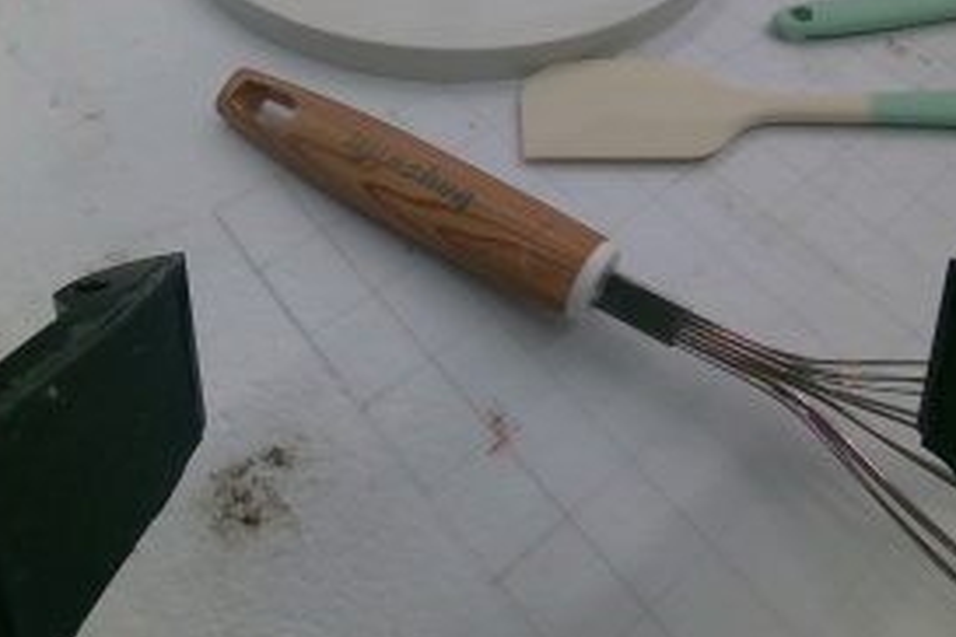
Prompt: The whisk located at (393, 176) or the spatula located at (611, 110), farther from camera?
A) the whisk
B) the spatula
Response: B

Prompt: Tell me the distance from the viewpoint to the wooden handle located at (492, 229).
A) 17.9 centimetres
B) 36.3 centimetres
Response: A

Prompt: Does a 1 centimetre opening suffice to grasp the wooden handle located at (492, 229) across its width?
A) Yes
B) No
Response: B

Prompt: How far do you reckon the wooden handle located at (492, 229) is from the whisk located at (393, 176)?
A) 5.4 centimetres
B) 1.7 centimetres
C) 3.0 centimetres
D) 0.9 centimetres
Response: C

